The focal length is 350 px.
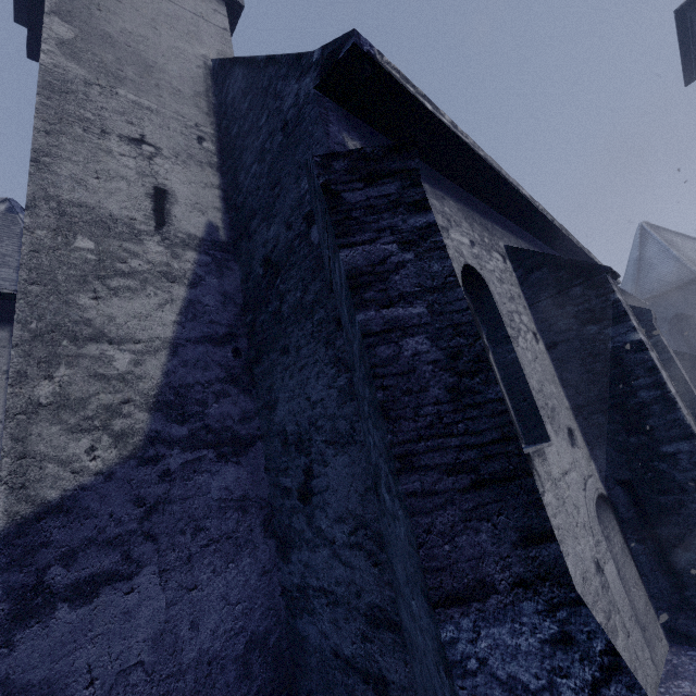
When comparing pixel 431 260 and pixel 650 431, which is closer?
pixel 431 260

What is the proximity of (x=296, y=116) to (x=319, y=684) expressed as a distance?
6.24m

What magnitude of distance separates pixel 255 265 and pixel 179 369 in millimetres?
1753

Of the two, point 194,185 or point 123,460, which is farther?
point 194,185

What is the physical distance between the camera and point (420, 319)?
1.92m

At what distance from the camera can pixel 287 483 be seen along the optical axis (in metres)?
4.04

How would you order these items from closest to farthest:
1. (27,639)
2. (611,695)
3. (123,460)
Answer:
(611,695) → (27,639) → (123,460)

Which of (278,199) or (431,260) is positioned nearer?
(431,260)

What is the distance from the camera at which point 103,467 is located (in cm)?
341

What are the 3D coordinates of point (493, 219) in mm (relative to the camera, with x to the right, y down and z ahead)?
(2792, -2478, 6691)

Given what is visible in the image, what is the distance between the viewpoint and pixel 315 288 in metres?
3.79

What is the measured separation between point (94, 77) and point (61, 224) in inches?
109

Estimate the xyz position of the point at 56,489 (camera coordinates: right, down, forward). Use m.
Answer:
(-2.63, 1.28, 3.13)

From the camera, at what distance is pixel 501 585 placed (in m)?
1.48

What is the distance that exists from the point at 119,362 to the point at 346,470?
9.08 ft

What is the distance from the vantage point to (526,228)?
7.84 m

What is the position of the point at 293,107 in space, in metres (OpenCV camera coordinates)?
(-0.69, -3.01, 4.35)

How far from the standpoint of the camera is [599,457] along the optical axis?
17.3ft

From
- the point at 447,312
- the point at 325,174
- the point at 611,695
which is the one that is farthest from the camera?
the point at 325,174

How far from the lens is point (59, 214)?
13.3ft

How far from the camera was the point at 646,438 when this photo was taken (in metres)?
4.89

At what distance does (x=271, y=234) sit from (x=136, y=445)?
9.75ft

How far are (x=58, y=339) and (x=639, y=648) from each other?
24.0 ft
